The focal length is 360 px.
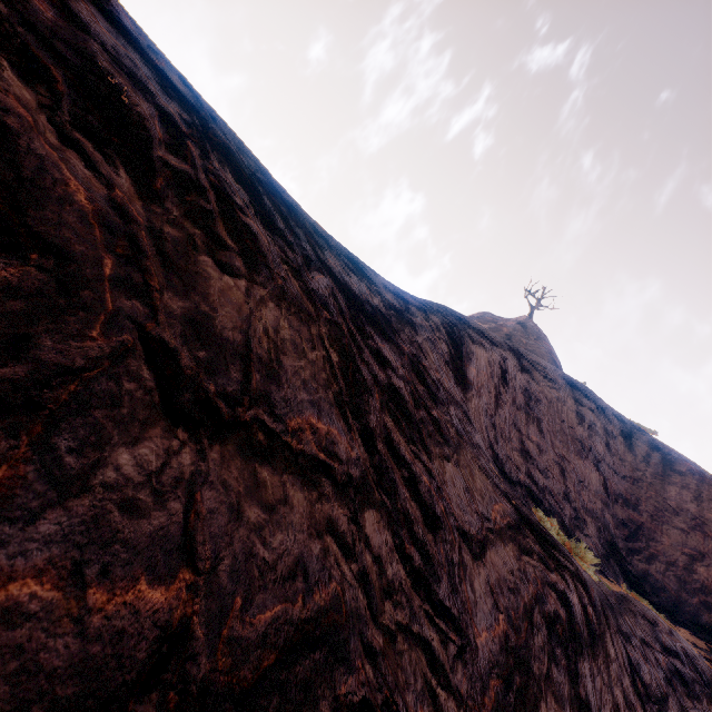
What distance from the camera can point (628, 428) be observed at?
14172mm

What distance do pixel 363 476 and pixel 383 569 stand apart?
1.67ft

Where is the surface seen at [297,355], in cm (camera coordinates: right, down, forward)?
(-35, 0, 216)

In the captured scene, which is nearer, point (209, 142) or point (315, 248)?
point (209, 142)

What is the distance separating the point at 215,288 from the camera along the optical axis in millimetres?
1708

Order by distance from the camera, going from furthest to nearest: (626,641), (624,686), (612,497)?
(612,497), (626,641), (624,686)

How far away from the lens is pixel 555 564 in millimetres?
4062

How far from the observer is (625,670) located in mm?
4785

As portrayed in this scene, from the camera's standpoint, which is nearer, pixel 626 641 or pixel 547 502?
pixel 626 641

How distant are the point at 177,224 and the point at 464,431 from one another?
4.54 m

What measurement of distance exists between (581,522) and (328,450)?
1072 cm

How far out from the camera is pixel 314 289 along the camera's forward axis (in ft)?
9.40

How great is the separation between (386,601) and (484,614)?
1451mm

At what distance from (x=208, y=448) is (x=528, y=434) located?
34.4 ft

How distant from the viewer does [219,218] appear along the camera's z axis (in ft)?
6.70

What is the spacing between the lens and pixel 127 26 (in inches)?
90.7

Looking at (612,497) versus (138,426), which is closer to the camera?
(138,426)

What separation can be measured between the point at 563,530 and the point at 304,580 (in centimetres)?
972

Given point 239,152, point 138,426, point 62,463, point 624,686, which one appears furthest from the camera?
point 624,686

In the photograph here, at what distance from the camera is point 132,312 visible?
123 centimetres

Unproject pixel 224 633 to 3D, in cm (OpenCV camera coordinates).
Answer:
(-38, 80, 102)

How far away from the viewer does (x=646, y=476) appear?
12.7 metres

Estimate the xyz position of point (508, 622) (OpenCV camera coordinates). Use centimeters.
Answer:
(129, 225, 301)
